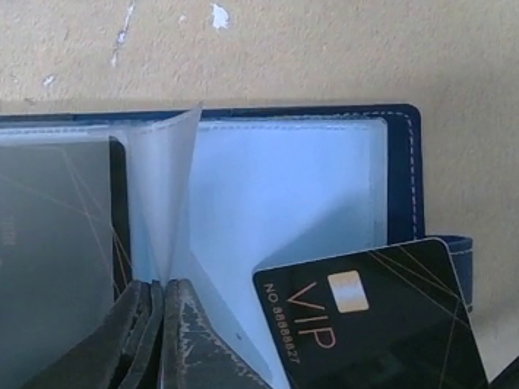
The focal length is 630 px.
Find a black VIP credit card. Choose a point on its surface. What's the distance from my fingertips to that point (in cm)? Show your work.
Where the fingertips would meet: at (163, 295), depth ~ 14.8 cm
Black VIP credit card: at (366, 310), depth ~ 16.0 cm
Forward = object depth - fingertip depth = 16.0 - 14.8 = 1.2 cm
Right of the fingertips ~ 5.1 cm
Down from the fingertips ~ 0.6 cm
Total distance = sqrt(forward**2 + right**2 + down**2) = sqrt(1.2**2 + 5.1**2 + 0.6**2) = 5.3 cm
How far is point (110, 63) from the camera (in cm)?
18.3
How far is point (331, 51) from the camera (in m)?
0.19
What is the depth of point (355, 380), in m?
0.16
